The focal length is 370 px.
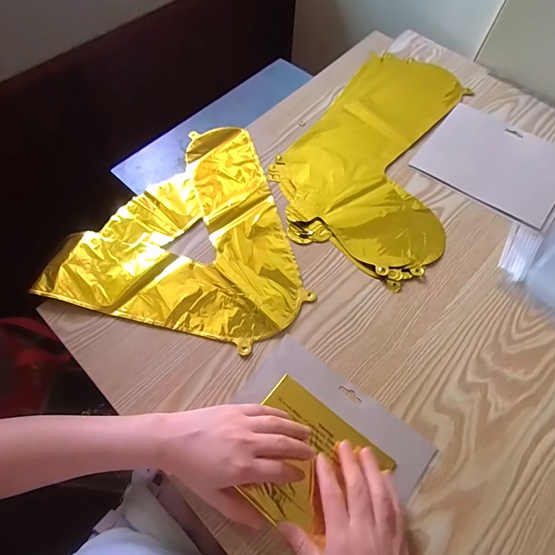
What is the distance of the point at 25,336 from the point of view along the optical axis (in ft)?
2.831

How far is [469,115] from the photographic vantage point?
0.652m

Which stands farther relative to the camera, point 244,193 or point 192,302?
point 244,193

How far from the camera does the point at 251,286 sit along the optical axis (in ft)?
1.554

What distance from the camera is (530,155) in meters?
0.616

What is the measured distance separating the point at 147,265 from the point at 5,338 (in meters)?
0.632

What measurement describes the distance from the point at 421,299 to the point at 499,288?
3.97 inches

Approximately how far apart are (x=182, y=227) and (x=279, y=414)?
0.282 metres

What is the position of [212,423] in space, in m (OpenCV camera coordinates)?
(-0.063, 0.138, 0.341)

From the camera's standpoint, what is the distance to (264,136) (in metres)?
0.609

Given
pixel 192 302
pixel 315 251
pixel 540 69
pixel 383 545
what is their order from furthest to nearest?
pixel 540 69 → pixel 315 251 → pixel 192 302 → pixel 383 545

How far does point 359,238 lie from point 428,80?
37.4 centimetres

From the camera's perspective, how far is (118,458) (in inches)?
12.41

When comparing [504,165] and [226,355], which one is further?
[504,165]

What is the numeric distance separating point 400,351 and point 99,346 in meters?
0.355

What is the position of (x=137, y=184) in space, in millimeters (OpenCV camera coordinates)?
(-225, -146, 574)

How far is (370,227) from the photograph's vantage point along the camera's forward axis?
1.730ft

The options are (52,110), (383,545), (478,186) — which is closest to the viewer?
(383,545)

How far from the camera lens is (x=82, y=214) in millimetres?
1066

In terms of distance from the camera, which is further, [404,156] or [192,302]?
[404,156]

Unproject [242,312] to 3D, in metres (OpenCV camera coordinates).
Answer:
(-0.047, 0.044, 0.454)

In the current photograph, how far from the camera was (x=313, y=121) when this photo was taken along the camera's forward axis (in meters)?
0.633

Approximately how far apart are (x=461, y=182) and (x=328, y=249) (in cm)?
23.3
